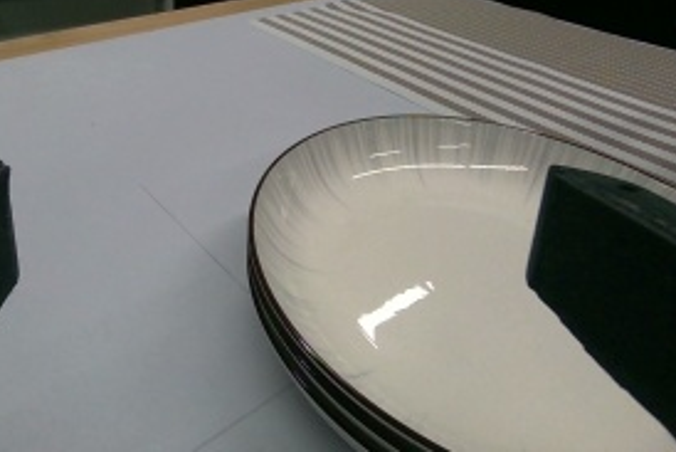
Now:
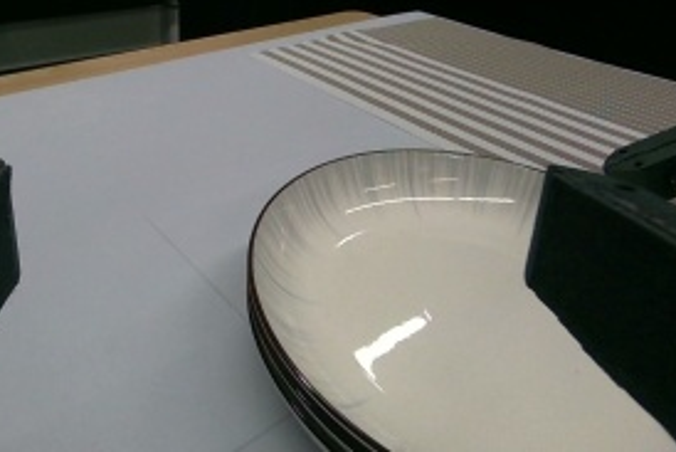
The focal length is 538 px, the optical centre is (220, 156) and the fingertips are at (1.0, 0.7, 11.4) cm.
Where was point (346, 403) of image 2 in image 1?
[352, 373]
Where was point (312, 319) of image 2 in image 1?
[315, 288]
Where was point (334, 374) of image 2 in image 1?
[338, 343]
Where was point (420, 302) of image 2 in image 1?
[425, 270]
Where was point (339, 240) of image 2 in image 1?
[342, 208]
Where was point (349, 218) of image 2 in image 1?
[352, 185]
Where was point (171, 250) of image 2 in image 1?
[168, 219]
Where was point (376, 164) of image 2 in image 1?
[380, 130]
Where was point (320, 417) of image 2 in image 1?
[326, 386]
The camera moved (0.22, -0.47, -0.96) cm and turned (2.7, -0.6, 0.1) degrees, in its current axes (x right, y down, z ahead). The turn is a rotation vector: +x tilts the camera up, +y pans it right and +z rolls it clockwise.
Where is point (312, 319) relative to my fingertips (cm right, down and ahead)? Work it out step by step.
In image 1: (315, 288)
Lens distortion: small
Corrected for the turn = (315, 288) rotated by (-2.7, 0.6, -0.1) degrees = (322, 315)
Shift in x = 322 − 312 = 10 px
Pixels from centre = 322 − 220 = 102 px
Depth = (focal length × move right − pixels from centre × move ahead) ÷ shift = (538 × 0.22 − 102 × (-0.96)) ÷ 10 = (118.36 − (-97.92)) ÷ 10 = 216.28 ÷ 10 = 21.6 cm
Right of the camera = (x − centre x) × depth ÷ focal length = (312 − 220) × 21.6 ÷ 538 = 3.7 cm
Down from the camera = (y − centre y) × depth ÷ focal length = (319 − 156) × 21.6 ÷ 538 = 6.5 cm
Offset = (right, down, depth) − fingertips = (3.7, 6.5, 21.6) − (1.0, 0.7, 11.4) = (2.7, 5.8, 10.2) cm
Between the fingers? no
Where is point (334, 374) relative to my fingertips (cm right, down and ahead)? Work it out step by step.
In image 1: (338, 343)
Lens distortion: small, but the shift is too small to rely on once the turn is undone
Depth ≈ 19.8 cm
Right of the camera = (x − centre x) × depth ÷ focal length = (334 − 220) × 19.8 ÷ 538 = 4.2 cm
Down from the camera = (y − centre y) × depth ÷ focal length = (374 − 156) × 19.8 ÷ 538 = 8.0 cm
Offset = (right, down, depth) − fingertips = (4.2, 8.0, 19.8) − (1.0, 0.7, 11.4) = (3.2, 7.3, 8.4) cm
Between the fingers? no
